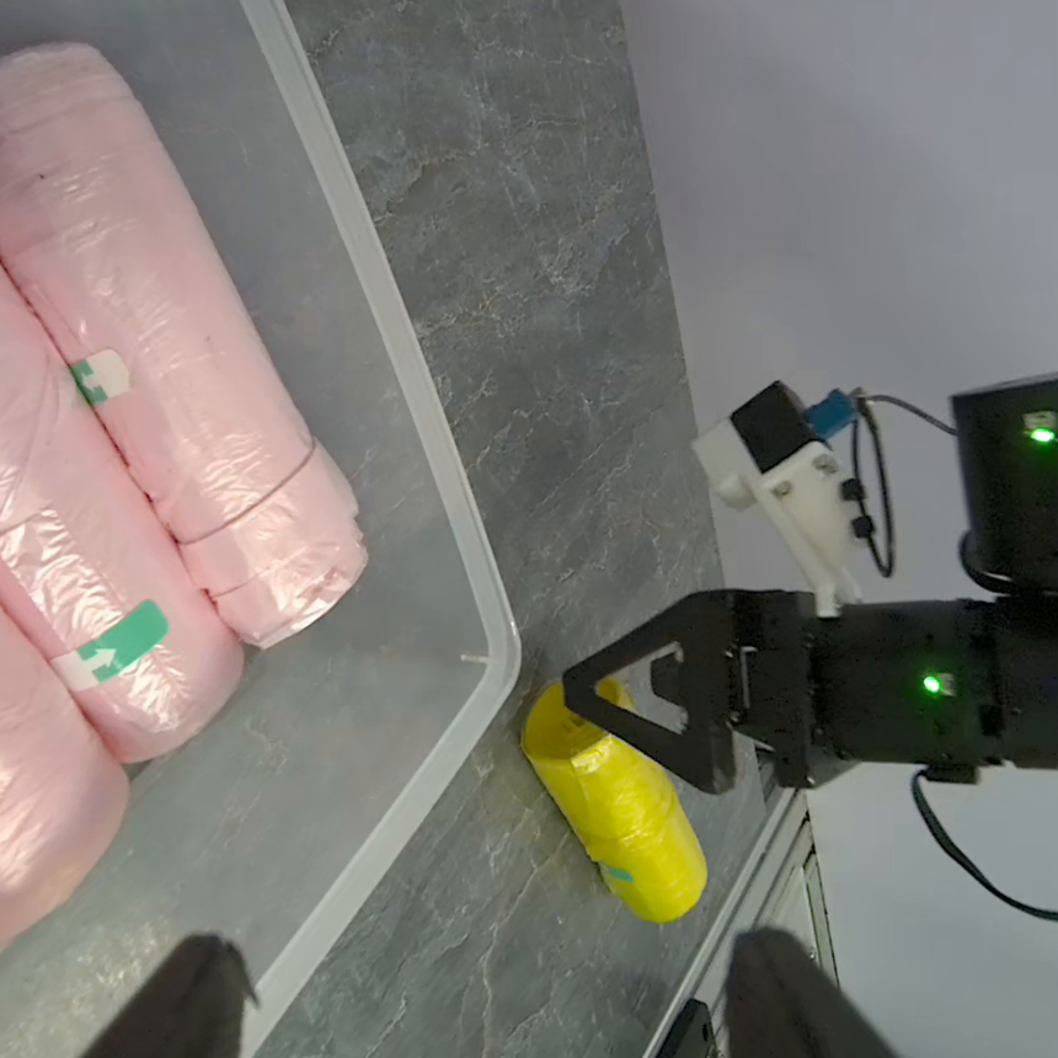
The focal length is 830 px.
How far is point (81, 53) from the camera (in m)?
0.19
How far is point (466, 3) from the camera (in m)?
0.38
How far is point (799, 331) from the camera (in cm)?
52.8
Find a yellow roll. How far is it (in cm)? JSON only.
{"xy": [613, 791], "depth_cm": 38.0}
